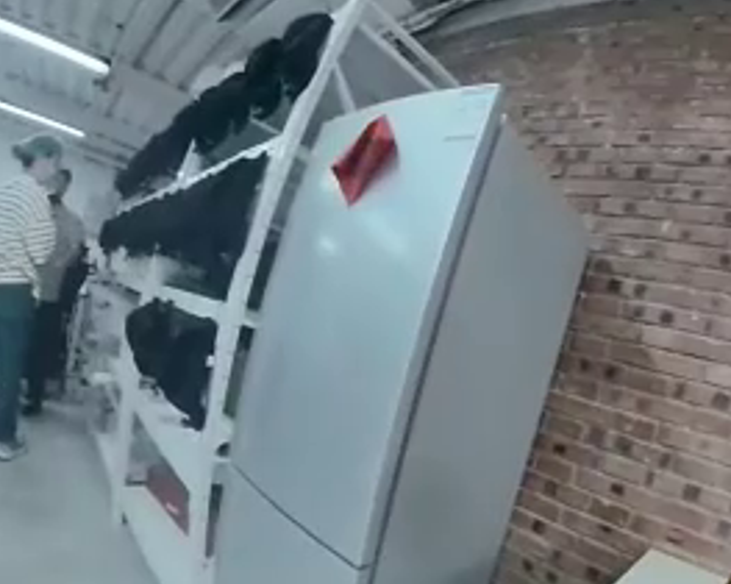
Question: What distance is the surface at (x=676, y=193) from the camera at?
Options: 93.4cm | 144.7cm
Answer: 93.4cm

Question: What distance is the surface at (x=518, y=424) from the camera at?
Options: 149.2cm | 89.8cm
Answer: 89.8cm

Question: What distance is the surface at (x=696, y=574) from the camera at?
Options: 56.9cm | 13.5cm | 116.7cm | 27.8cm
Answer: 56.9cm

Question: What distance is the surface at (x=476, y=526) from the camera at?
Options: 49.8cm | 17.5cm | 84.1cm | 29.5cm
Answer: 84.1cm

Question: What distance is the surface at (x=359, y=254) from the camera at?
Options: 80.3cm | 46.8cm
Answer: 80.3cm

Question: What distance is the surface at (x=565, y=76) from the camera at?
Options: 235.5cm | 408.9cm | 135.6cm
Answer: 135.6cm

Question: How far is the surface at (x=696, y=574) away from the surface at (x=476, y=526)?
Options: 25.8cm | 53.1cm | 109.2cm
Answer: 53.1cm

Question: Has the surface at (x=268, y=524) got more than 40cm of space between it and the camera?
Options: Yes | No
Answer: Yes

